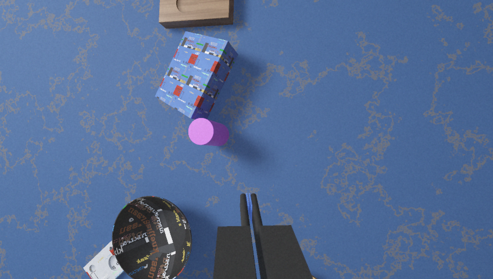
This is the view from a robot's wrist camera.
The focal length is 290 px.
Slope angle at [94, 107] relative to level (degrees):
0
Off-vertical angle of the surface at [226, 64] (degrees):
0
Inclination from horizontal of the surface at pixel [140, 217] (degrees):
52
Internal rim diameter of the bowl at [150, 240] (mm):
127
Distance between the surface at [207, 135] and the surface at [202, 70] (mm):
103
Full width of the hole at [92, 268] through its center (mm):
13
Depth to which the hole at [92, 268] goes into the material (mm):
4
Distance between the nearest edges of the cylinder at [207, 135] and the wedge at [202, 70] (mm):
11
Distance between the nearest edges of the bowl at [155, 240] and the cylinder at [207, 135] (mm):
97
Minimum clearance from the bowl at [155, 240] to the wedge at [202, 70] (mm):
124
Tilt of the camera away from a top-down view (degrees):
13
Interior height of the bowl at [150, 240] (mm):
46
